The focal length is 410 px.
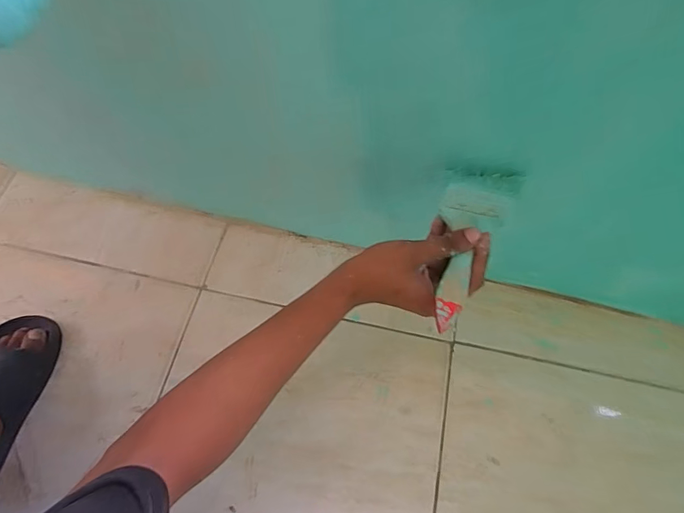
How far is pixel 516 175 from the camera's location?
1.331 feet

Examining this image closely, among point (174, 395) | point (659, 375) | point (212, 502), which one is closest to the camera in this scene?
point (174, 395)

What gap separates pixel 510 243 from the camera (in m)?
0.51

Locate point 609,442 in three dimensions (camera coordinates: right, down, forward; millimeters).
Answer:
(364, 253, 553)

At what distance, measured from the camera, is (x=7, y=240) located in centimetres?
67.2

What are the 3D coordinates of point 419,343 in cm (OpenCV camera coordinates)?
(11.6, 13.1, 60.9)

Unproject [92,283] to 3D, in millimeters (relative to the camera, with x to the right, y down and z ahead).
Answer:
(-393, 43, 640)

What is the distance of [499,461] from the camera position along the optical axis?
1.773 ft

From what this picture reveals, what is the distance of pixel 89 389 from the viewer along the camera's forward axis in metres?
0.57

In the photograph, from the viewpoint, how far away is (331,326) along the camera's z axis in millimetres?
375

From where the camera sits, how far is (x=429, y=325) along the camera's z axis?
61.9 cm

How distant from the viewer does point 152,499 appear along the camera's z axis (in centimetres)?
28.8

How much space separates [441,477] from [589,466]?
19.9 cm

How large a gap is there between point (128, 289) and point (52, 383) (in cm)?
16.2

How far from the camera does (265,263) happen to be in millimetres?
661

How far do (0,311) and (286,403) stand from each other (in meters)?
0.46

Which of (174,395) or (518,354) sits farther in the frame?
(518,354)

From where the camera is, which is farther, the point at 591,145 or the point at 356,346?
the point at 356,346

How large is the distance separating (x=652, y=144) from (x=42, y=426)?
2.542ft

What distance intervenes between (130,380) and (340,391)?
301 millimetres

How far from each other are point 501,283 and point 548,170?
11.16 inches

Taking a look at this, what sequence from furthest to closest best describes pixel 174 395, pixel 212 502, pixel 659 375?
pixel 659 375, pixel 212 502, pixel 174 395

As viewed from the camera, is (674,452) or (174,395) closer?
(174,395)
